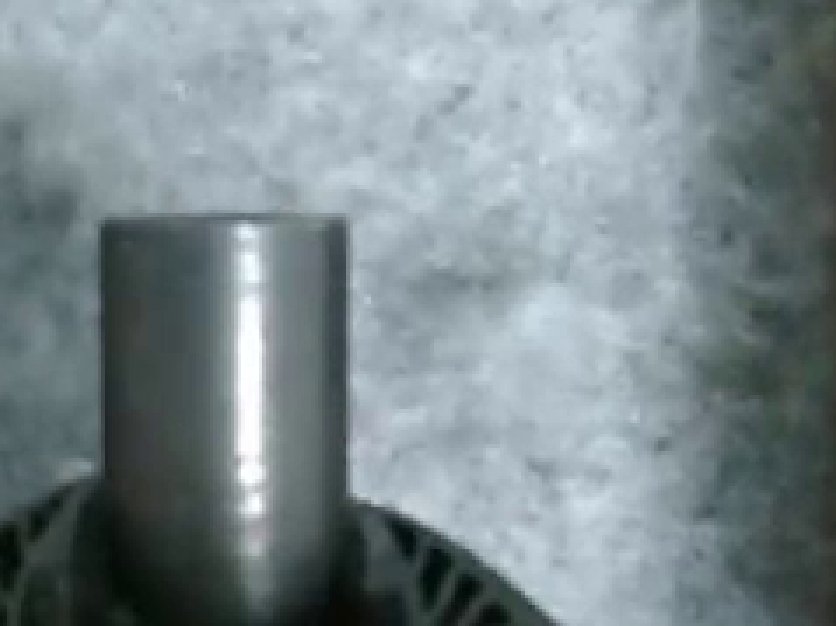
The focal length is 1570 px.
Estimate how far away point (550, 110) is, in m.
0.176
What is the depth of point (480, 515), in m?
0.157
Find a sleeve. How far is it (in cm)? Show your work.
Location: (222, 431)
Edges: (106, 465), (348, 465)
Apparent size = 348 - 106 = 242 px
True size ≈ 1.8 cm
Depth = focal length · true size / apparent size = 1570 · 1.8 / 242 = 11.7 cm
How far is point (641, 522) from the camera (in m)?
0.160
